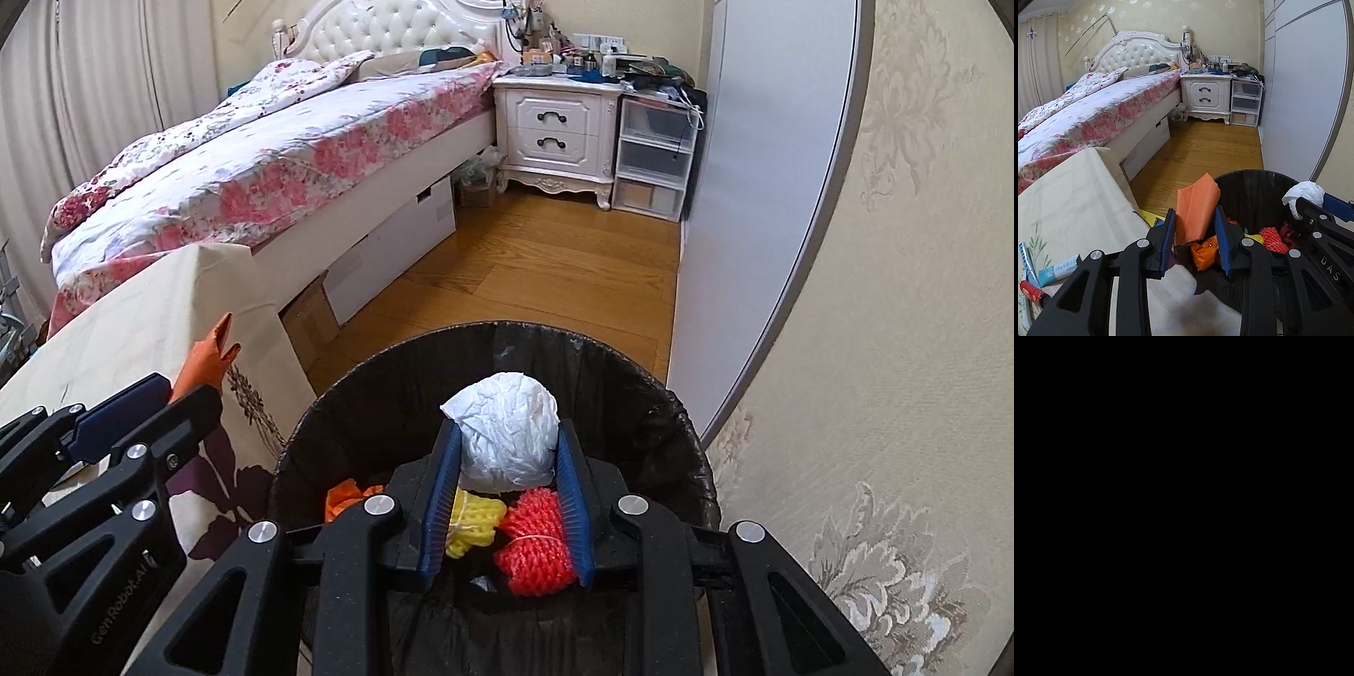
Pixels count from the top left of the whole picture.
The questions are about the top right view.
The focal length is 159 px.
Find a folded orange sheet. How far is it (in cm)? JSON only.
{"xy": [1196, 206], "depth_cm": 11.8}
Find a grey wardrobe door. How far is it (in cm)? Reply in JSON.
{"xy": [1304, 90], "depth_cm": 43.3}
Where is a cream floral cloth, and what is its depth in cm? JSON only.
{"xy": [1063, 206], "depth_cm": 17.5}
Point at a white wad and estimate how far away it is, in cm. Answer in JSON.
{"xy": [1306, 192], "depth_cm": 13.4}
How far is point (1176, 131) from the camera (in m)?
1.598
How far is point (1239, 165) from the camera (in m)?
1.181
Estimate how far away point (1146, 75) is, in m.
1.415
